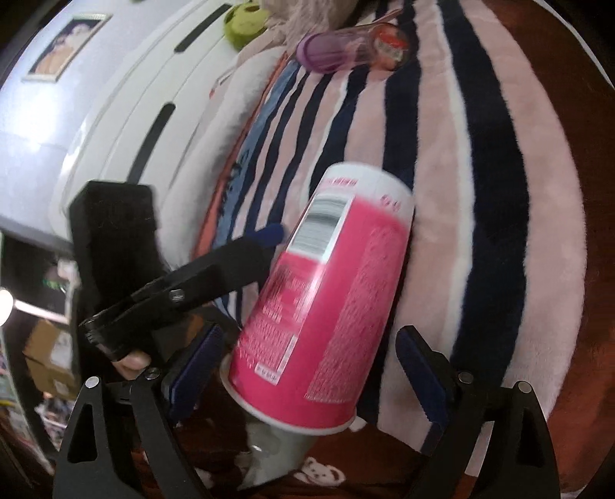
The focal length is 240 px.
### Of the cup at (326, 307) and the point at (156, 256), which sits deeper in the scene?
The point at (156, 256), it's more distant.

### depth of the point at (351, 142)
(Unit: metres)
Roughly 0.178 metres.

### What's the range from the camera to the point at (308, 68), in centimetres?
25.1 centimetres from the camera.

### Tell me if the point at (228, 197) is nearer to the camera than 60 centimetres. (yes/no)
yes

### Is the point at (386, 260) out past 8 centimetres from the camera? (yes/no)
yes

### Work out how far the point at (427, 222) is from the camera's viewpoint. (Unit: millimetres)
I'd estimate 117 millimetres.

